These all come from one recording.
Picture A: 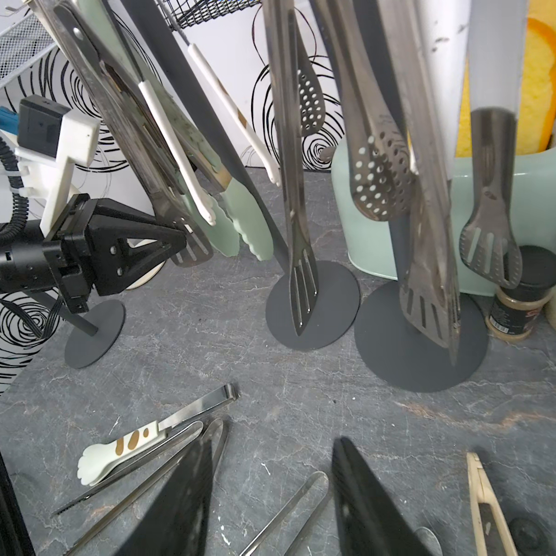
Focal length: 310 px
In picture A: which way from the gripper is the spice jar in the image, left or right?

Right

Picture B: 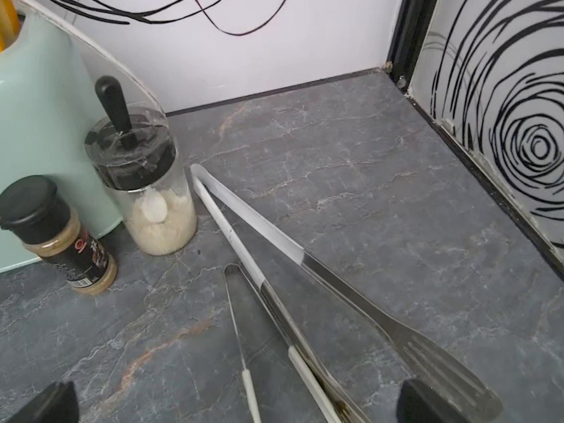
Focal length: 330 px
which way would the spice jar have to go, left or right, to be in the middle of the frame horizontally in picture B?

Right

